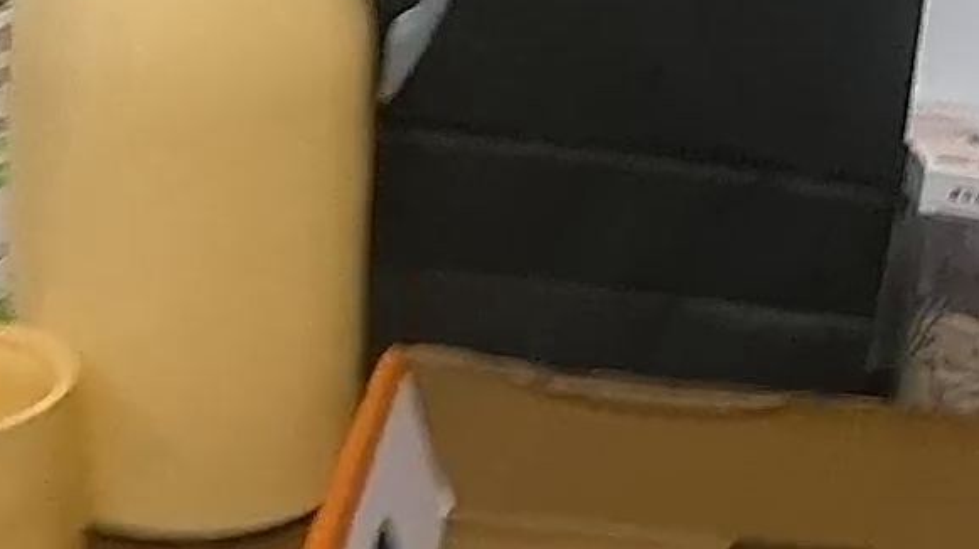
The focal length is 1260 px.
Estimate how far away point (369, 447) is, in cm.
38.4
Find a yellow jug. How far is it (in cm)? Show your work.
Location: (187, 181)
Endpoints: (10, 71), (371, 127)
Span in pixels = √((371 - 10)² + (127 - 71)²) = 365 px
Actual span ≈ 13.1 cm
Depth = focal length × actual span / span in pixels = 1260 × 13.1 / 365 = 45.2 cm
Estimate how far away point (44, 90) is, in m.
0.408
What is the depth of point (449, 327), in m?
0.583
